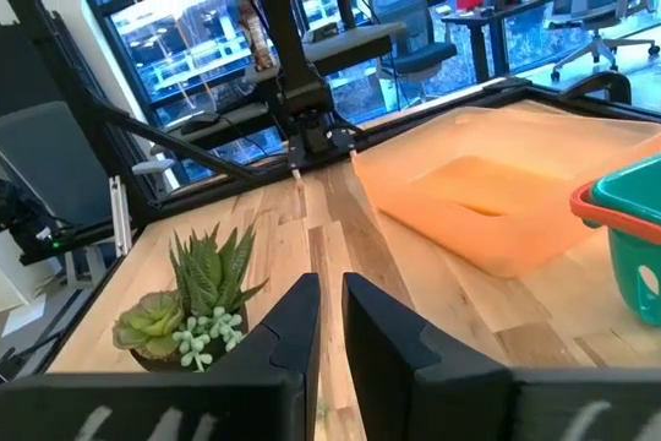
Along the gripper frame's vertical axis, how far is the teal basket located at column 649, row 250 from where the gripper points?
The up/down offset of the teal basket located at column 649, row 250 from the tool axis, in the gripper frame, is 3.0 cm down.
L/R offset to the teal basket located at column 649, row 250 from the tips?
Taken left-right from the claw, the teal basket is located 17.2 cm right.
